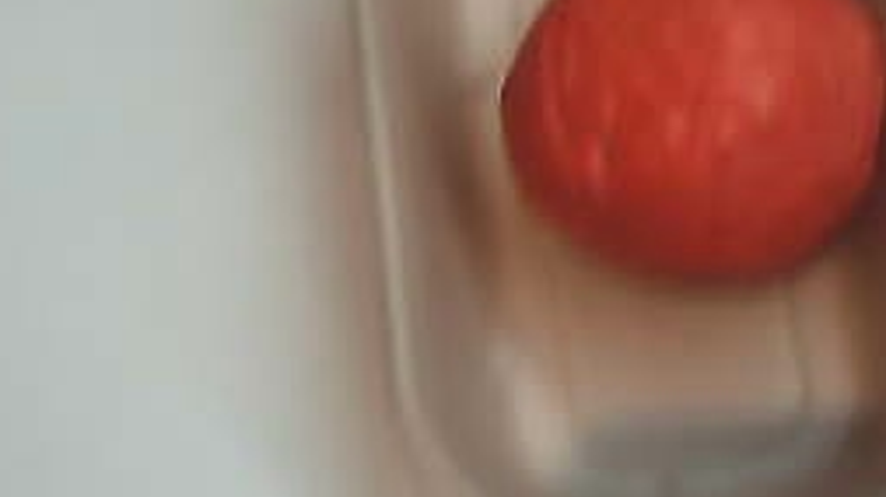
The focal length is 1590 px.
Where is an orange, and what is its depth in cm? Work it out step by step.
Location: (695, 85)
Edge pixels: (502, 105), (884, 105)
Apparent size = 884 - 502 = 382 px
True size ≈ 7.1 cm
Depth = focal length · true size / apparent size = 1590 · 7.1 / 382 = 29.6 cm
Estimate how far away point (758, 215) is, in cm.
29.2
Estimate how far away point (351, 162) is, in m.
0.367
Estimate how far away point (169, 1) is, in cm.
39.0
